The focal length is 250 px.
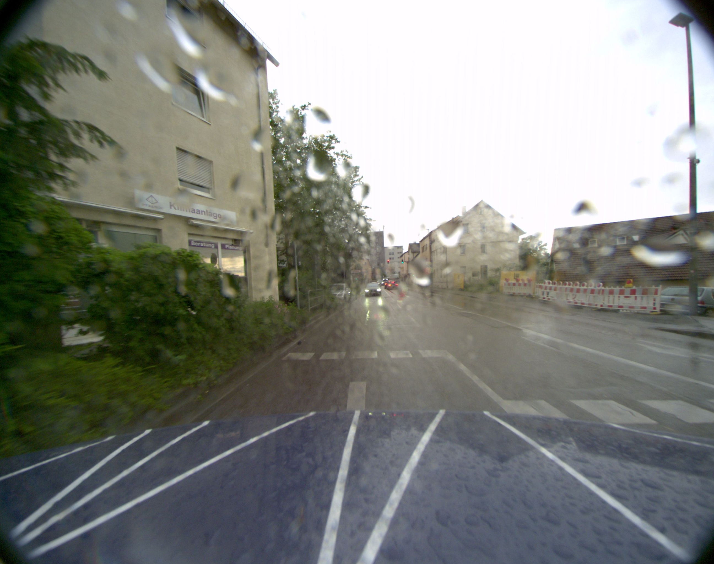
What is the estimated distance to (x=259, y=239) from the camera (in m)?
10.6

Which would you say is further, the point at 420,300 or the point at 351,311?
the point at 420,300

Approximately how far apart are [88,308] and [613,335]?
1651 cm

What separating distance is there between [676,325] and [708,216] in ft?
144

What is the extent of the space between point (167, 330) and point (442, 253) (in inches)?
1500

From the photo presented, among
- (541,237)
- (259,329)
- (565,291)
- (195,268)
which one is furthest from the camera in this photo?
(541,237)

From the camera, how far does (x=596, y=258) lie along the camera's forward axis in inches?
953

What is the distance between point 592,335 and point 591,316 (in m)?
2.70

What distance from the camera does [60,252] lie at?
3651 millimetres

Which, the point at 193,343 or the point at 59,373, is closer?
the point at 59,373

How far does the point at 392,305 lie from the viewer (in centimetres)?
1784

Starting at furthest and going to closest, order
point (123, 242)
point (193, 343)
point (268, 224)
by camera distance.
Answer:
point (268, 224)
point (123, 242)
point (193, 343)

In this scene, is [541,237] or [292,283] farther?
[541,237]

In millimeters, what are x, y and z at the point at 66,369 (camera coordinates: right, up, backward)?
(-2652, -771, -2278)

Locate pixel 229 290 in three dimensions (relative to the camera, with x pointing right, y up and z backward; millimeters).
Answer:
(-2133, -90, -4139)

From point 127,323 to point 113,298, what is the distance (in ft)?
1.27

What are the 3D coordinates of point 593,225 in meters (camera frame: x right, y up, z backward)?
(35.17, 8.79, -37.54)

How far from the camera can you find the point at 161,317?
133 inches

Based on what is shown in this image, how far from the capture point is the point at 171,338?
3.38 metres

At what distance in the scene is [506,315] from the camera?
19.5 m

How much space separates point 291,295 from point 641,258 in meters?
30.5

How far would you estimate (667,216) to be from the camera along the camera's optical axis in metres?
34.0

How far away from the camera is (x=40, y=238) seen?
352 cm
